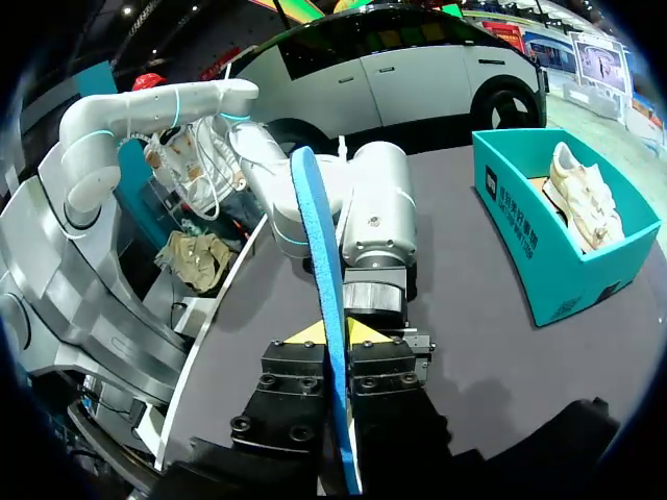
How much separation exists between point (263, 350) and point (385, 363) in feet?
1.096

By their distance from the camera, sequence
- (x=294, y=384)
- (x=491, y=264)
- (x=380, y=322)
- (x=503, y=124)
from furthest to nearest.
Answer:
(x=503, y=124) > (x=491, y=264) > (x=380, y=322) > (x=294, y=384)

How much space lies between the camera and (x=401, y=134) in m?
2.171

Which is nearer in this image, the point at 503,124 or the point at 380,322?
the point at 380,322

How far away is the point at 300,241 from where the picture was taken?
34.7 centimetres

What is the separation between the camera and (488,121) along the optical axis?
5.828 ft

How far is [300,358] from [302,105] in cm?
256.8

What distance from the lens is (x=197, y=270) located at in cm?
155.6

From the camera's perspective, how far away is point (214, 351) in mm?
364

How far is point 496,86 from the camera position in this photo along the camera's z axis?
4.784 feet

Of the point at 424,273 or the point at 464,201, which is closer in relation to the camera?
the point at 424,273

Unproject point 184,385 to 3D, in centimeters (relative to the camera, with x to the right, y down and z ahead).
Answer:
(-33.2, 31.6, 31.1)

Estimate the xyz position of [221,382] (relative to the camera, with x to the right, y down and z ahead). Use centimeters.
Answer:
(-21.5, 26.3, 30.1)

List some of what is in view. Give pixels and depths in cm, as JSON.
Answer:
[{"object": "insole", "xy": [318, 240], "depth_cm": 9.0}]

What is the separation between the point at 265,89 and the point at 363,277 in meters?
2.647

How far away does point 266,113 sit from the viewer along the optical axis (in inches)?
87.05

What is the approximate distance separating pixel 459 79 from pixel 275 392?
2.569m

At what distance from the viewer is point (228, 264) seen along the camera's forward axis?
161.0cm
